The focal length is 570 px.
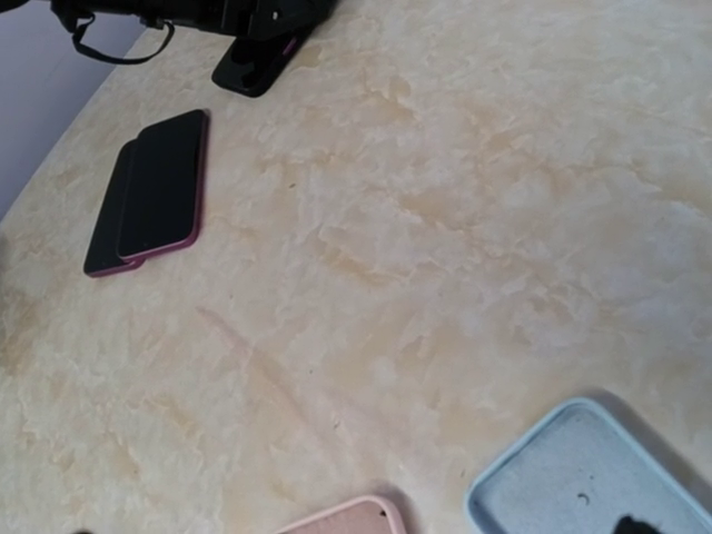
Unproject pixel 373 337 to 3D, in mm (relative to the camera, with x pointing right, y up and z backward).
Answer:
(12, -38, -307)

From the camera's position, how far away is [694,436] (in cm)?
20.9

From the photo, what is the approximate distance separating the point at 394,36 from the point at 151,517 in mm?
379

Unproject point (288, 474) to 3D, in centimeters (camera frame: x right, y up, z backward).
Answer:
(-3.3, -11.1, -29.4)

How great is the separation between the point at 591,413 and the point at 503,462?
44mm

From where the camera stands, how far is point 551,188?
29.3 cm

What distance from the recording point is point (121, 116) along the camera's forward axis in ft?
1.915

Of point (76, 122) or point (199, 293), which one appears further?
point (76, 122)

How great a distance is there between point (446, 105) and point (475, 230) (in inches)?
3.94

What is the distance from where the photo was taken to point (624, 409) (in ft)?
0.748

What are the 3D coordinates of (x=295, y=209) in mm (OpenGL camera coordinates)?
(-37, 39, -381)

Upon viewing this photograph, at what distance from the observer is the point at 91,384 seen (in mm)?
407

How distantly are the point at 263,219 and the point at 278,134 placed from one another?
0.256 feet

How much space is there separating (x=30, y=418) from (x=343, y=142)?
1.116 feet

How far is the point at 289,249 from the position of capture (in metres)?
0.367

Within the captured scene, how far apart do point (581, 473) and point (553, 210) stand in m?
0.134

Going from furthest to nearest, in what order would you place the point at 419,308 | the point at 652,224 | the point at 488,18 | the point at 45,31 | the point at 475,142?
the point at 45,31 > the point at 488,18 > the point at 475,142 > the point at 419,308 > the point at 652,224

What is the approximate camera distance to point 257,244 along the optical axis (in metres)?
0.384

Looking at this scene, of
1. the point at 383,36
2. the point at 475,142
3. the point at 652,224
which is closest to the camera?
the point at 652,224

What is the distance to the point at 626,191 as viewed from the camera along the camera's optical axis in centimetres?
27.1

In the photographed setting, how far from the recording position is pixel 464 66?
0.366m

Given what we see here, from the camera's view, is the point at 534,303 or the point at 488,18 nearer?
the point at 534,303

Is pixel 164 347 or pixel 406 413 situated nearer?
pixel 406 413
